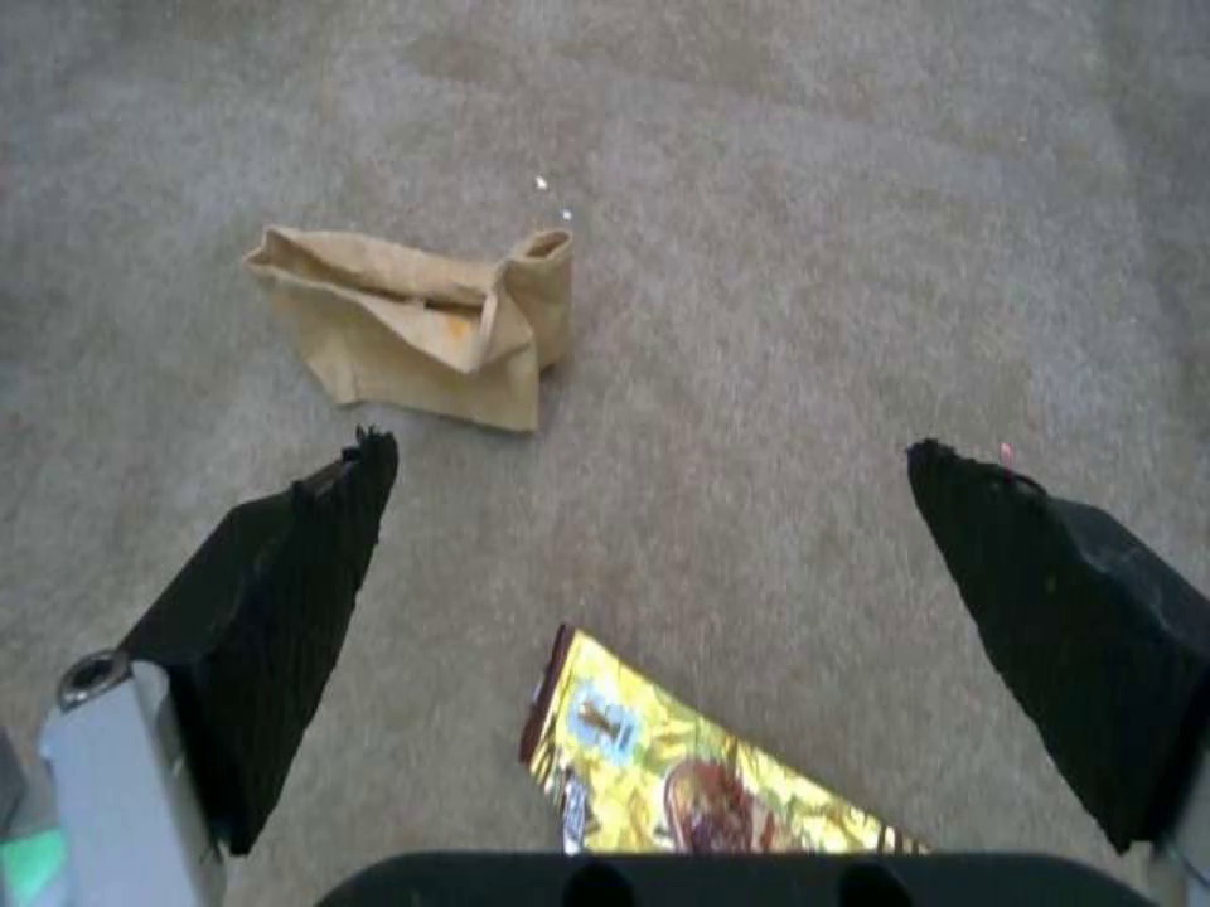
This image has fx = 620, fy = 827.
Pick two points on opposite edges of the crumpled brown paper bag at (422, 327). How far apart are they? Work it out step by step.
True size ≈ 16.8 cm
Opposite edges: (285, 326), (570, 330)
Size in the image = sqrt((570 - 285)^2 + (330 - 326)^2) = 285 px
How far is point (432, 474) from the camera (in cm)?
34.9
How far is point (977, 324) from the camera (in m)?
0.40
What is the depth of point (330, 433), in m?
0.36
